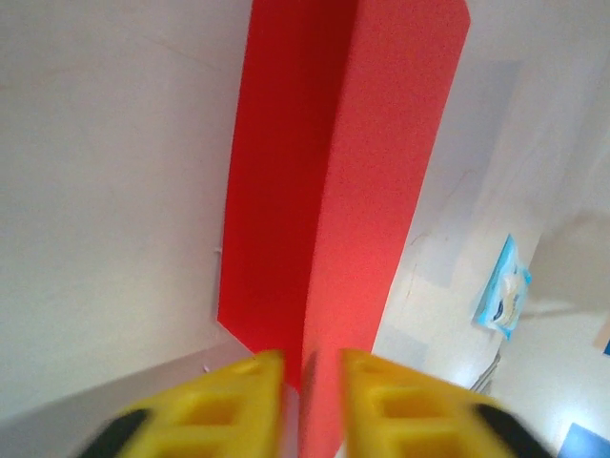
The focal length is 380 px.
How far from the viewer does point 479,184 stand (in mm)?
246

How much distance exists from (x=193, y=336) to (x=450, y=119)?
150 mm

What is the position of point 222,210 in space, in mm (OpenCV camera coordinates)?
(-21, -4, 93)

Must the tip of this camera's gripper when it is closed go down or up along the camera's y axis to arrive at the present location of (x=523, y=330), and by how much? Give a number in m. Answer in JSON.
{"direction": "down", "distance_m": 0.139}

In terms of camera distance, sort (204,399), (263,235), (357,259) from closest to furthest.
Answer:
(204,399) < (263,235) < (357,259)

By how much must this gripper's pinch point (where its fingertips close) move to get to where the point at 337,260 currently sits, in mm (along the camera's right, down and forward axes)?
(8, -26, 12)

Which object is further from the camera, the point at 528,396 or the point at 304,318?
the point at 528,396

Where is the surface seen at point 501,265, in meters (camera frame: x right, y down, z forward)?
(0.198, 0.038, 0.376)

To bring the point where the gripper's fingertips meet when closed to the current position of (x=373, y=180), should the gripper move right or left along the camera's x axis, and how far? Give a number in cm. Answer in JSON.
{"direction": "right", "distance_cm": 1.9}

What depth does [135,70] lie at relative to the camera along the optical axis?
0.223 feet

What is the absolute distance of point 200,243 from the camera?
0.091 meters

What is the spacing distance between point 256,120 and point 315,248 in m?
0.033

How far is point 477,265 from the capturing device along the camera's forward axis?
12.29 inches

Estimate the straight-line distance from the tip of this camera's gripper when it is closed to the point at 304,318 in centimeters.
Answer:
1.3

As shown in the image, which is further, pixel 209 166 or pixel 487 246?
pixel 487 246

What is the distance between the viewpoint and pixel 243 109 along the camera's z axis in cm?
8.6

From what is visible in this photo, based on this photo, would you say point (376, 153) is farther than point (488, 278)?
No

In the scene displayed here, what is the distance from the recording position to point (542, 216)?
0.498 m

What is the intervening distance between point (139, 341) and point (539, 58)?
0.303m

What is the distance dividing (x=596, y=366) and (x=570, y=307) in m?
0.094

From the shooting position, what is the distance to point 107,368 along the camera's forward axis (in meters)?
0.083

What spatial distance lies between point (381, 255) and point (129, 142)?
100 millimetres

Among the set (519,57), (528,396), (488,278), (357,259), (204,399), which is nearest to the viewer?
(204,399)

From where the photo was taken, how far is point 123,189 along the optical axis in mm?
73

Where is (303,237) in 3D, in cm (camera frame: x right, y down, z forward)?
(0.0, 0.2, 9.0)

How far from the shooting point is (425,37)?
0.119m
